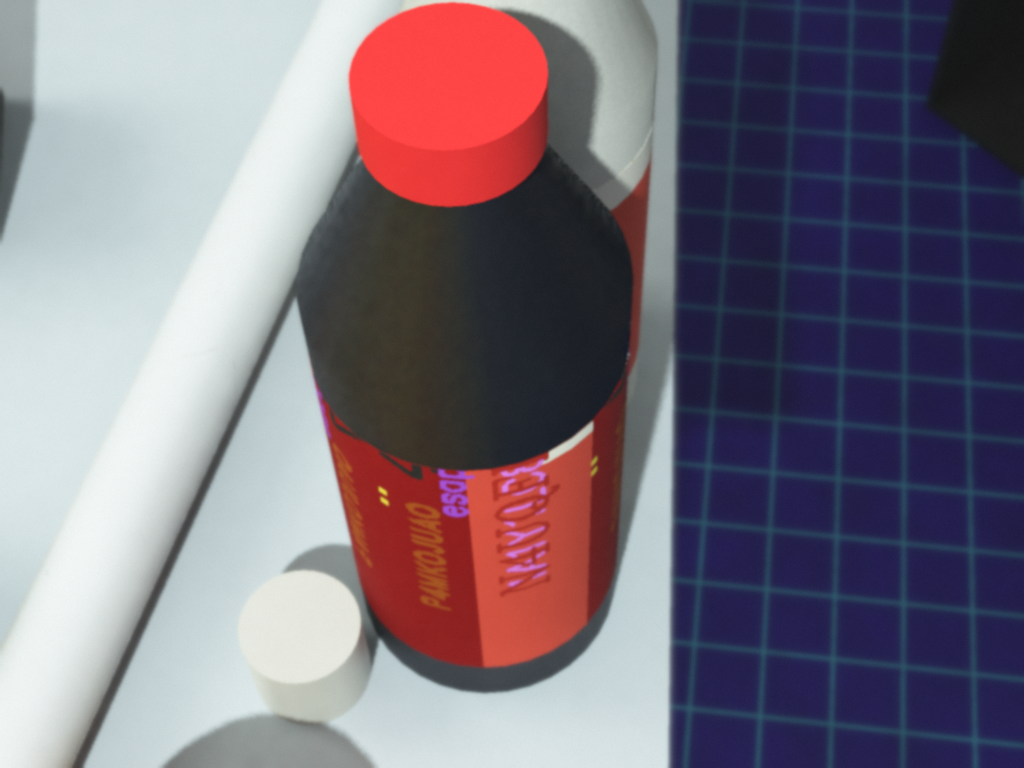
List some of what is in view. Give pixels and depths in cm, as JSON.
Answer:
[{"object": "cylinder", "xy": [305, 647], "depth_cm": 36.1}]

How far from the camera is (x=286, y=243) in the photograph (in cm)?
42.5

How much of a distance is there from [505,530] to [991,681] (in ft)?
3.753

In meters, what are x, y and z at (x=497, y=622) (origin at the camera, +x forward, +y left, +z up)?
(0.349, 0.003, -0.049)

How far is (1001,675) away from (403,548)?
1143 mm

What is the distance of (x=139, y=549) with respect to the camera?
37.9 cm

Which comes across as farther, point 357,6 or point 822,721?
point 822,721

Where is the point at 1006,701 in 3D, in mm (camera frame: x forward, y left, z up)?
(1360, -398, -256)

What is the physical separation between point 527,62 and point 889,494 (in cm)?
126.1

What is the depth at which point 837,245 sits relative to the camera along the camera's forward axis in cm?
161.1

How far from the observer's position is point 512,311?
27.2cm

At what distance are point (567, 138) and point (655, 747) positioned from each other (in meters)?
0.140

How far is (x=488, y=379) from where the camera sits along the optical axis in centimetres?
27.7

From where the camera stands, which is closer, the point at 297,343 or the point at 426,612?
the point at 426,612

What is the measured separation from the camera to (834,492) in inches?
57.75

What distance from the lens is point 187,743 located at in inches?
14.79

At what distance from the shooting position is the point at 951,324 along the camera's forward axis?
5.114 feet

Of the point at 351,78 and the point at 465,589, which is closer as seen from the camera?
the point at 351,78
